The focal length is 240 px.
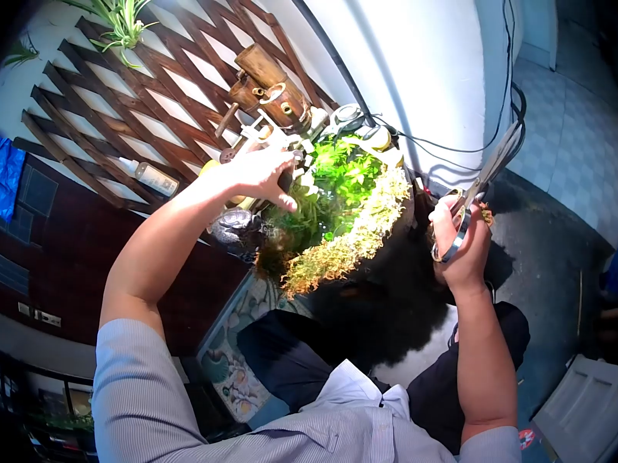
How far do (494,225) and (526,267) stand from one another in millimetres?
202

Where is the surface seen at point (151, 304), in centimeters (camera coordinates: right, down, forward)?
(-20.3, 9.1, 24.6)

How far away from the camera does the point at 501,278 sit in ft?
2.002

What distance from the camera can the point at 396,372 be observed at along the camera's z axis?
698 mm

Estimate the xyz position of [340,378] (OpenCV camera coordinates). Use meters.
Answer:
(0.069, 0.340, 0.469)

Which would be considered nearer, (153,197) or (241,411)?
(153,197)

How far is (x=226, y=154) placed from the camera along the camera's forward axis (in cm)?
54.9

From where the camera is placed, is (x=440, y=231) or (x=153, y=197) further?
(x=153, y=197)

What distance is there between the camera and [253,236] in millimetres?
514

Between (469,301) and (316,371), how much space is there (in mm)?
396

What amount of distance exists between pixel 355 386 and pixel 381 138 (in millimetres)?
519

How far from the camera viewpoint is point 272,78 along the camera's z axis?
0.450 m

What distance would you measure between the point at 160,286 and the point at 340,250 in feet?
0.911

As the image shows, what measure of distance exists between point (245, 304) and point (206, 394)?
649 millimetres

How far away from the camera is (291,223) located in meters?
0.476

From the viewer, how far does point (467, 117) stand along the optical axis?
1.230ft

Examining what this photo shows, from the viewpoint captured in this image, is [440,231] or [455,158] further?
[455,158]

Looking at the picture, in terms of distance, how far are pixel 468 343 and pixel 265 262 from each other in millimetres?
381

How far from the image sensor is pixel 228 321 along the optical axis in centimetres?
120.7

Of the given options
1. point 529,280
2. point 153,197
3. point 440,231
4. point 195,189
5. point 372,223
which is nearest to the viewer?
point 440,231

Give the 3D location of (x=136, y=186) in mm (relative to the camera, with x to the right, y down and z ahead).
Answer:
(-420, -110, 460)

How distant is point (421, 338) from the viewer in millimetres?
691

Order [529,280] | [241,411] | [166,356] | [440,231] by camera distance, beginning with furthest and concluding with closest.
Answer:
[241,411]
[529,280]
[440,231]
[166,356]
